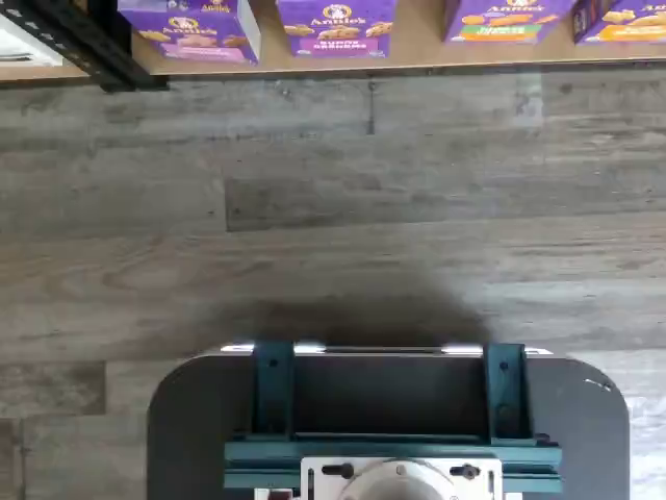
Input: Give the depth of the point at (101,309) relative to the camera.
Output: Approximately 39.2 in.
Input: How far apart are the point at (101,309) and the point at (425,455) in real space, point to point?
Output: Approximately 24.5 in.
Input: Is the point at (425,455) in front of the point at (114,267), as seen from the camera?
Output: Yes.
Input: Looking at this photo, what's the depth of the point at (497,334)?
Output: Approximately 38.5 in.
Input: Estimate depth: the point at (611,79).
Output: Approximately 38.6 in.
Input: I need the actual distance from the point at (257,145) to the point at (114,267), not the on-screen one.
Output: Approximately 11.7 in.
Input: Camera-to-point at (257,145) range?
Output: Approximately 39.1 in.
